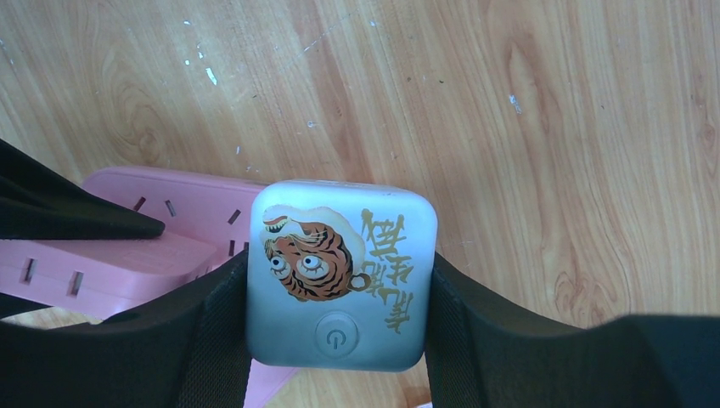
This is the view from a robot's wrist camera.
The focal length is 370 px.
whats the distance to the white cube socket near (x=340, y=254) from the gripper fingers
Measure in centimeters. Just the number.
4.2
